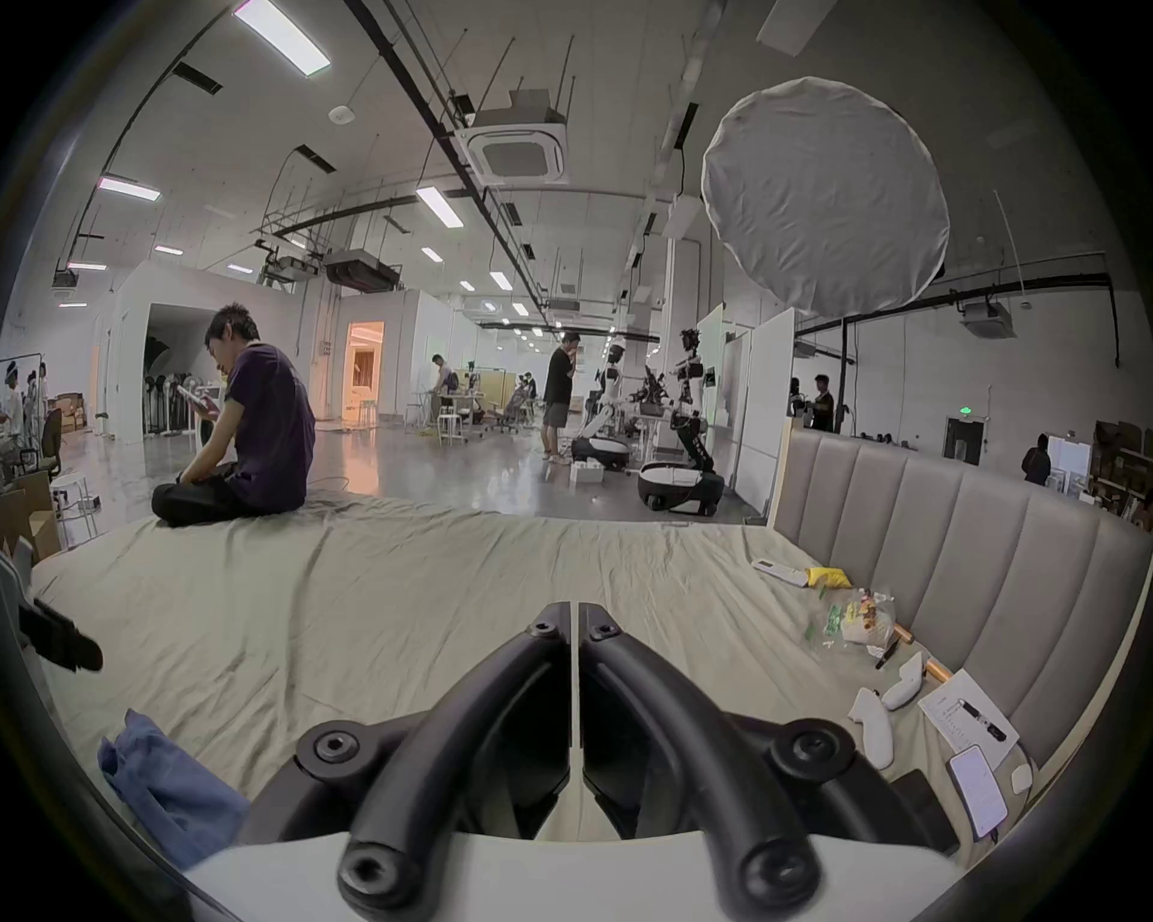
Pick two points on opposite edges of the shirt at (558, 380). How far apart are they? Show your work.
Real size ≈ 71.0 cm
Edges: (557, 403), (561, 348)
Size in the image = √((561 − 557)² + (403 − 348)²) = 55 px
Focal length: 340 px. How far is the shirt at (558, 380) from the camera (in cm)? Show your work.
Depth = focal length × real size / size in the image = 340 × 71.0 / 55 = 438.9 cm
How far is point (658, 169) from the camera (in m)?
3.476
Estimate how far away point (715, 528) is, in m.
1.021
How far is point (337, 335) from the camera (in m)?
6.211
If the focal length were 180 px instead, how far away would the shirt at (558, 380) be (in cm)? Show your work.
Depth = focal length × real size / size in the image = 180 × 71.0 / 55 = 232.4 cm
